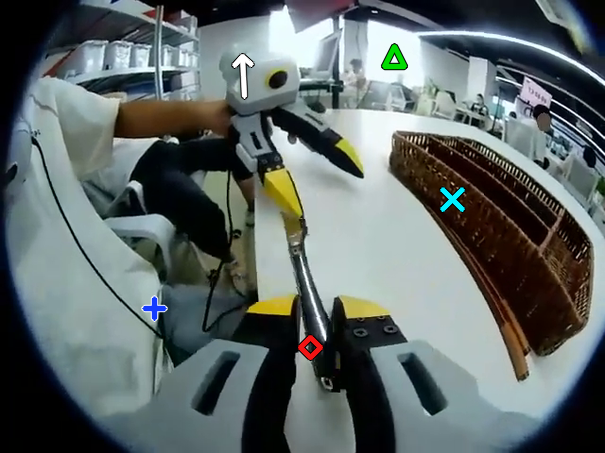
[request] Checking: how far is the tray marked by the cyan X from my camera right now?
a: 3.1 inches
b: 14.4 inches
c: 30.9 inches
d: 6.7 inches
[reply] d: 6.7 inches
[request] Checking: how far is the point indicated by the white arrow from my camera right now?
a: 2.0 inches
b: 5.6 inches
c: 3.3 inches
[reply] b: 5.6 inches
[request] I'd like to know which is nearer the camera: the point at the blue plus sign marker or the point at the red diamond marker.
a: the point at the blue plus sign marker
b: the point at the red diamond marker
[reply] b: the point at the red diamond marker
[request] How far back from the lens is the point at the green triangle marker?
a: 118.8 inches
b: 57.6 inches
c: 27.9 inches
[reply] a: 118.8 inches
